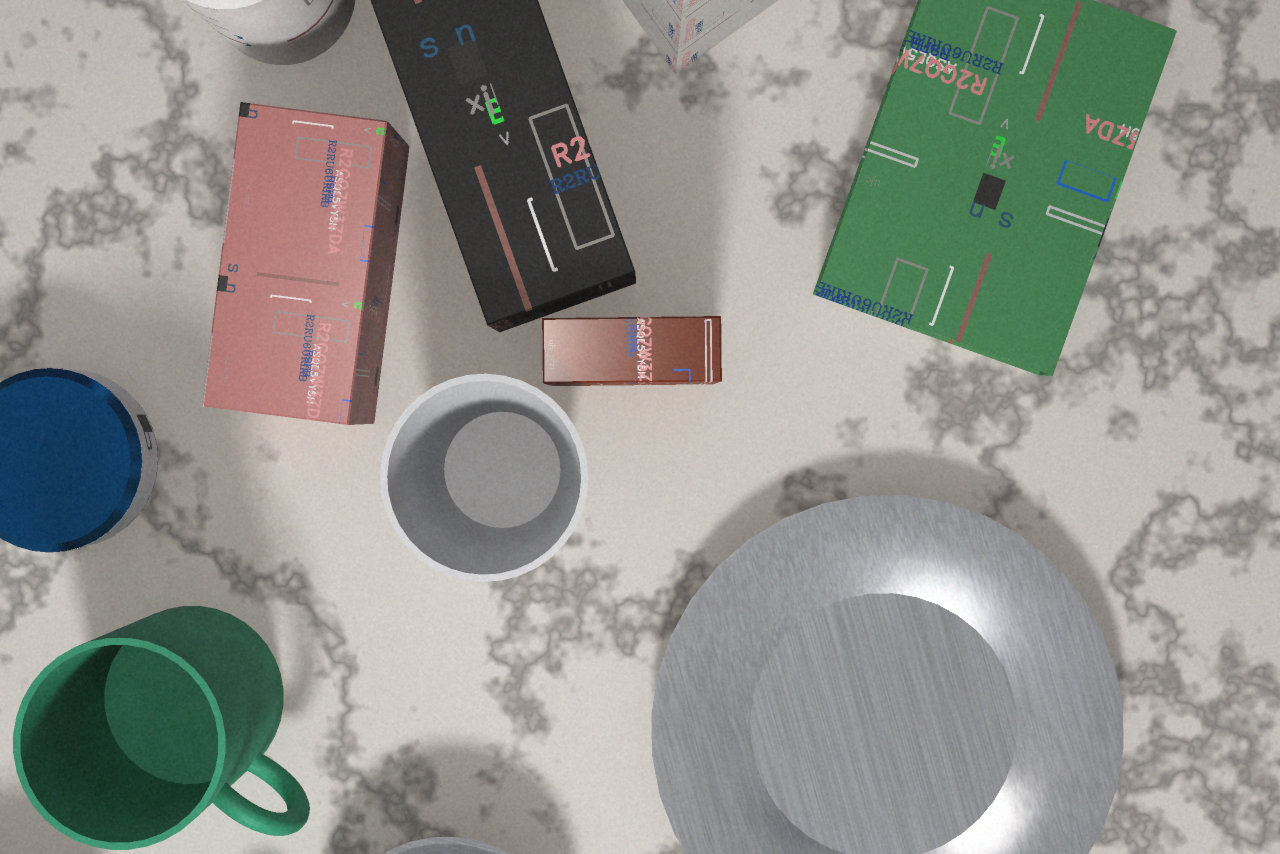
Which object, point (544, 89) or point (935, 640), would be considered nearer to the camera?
point (544, 89)

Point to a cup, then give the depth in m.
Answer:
(484, 477), 0.814 m

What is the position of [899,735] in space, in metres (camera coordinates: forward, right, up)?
(0.816, 0.124, -0.147)

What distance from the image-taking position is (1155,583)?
2.687ft

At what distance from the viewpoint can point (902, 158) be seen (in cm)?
79.5

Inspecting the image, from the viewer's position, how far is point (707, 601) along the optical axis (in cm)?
80.4

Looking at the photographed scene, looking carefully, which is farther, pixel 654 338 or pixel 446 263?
pixel 446 263

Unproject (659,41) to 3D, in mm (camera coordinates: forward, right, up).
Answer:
(794, 9, 179)

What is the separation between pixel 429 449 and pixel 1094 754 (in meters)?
0.343

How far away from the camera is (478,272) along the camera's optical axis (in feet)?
2.458

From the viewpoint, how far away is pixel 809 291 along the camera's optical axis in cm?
81.8

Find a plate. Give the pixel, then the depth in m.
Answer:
(887, 692), 0.815 m

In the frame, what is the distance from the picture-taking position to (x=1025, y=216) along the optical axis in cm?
79.6

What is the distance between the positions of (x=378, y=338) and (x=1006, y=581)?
12.45 inches

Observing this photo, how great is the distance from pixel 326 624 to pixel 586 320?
208mm

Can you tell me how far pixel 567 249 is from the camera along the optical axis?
749 mm

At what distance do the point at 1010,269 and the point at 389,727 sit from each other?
36.5 cm

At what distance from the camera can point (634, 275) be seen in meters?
0.765
